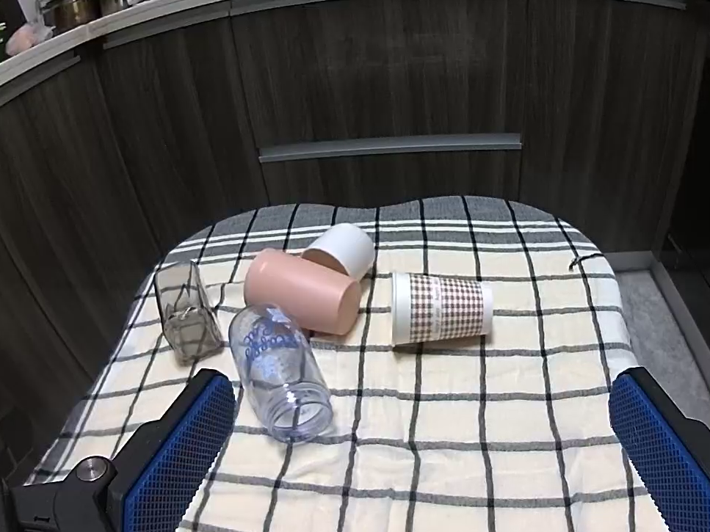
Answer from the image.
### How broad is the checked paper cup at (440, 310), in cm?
6.2 cm.

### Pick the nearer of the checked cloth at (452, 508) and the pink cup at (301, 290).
The checked cloth.

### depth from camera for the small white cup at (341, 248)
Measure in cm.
47.3 cm.

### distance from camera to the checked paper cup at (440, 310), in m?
0.409 m.

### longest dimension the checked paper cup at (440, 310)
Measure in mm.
94 mm.

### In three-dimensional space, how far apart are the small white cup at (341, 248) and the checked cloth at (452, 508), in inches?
11.1 in.

